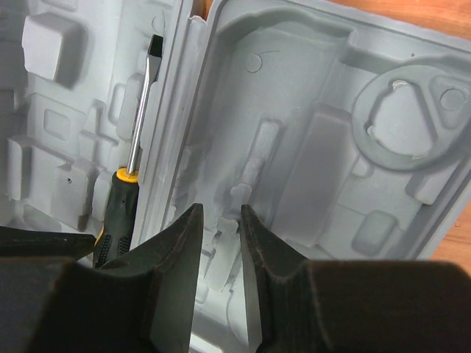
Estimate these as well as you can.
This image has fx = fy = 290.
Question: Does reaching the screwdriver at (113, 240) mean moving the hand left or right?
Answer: left

